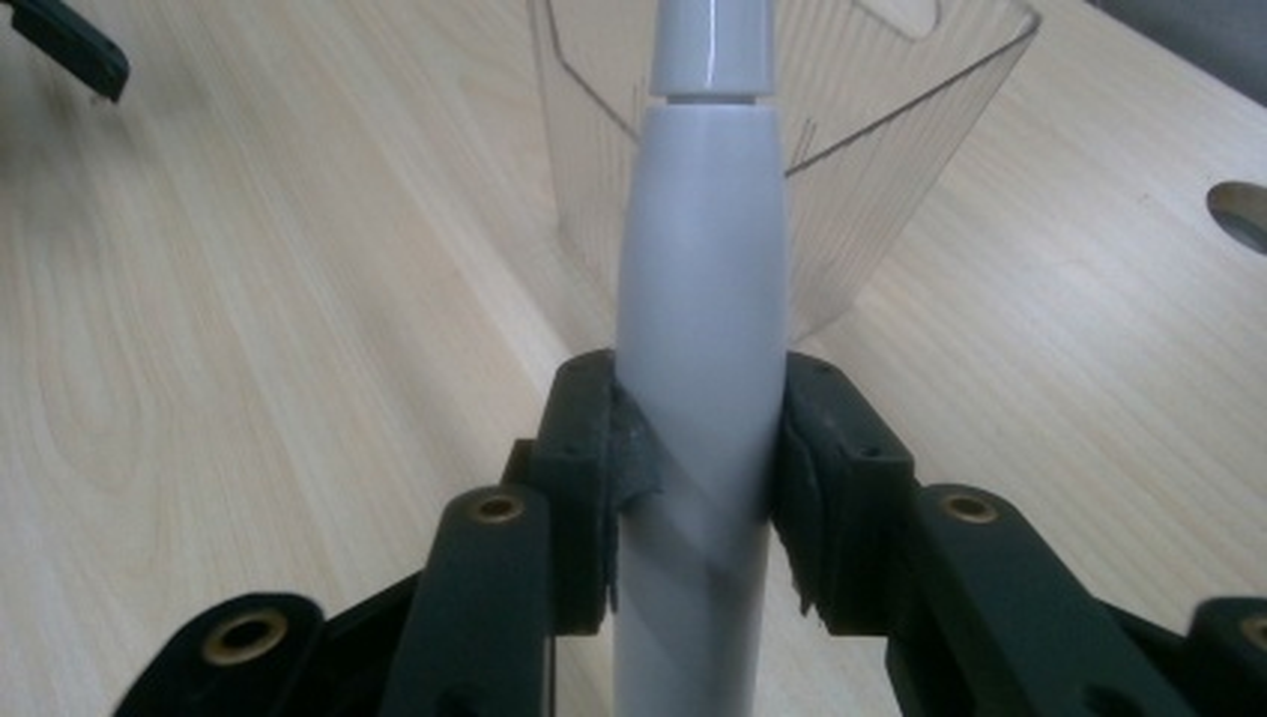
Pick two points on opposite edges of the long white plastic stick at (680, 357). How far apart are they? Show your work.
Real span ≈ 2.3 cm
Opposite edges: (617, 355), (784, 362)
Span in the image = √((784 - 617)² + (362 - 355)²) = 167 px
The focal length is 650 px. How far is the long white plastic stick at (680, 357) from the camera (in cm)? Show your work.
Depth = focal length × real span / span in the image = 650 × 2.3 / 167 = 9.0 cm
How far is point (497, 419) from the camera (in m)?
0.22
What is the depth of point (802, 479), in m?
0.08
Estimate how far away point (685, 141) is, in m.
0.08
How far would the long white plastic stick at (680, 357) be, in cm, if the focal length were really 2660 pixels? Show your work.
Depth = focal length × real span / span in the image = 2660 × 2.3 / 167 = 36.6 cm
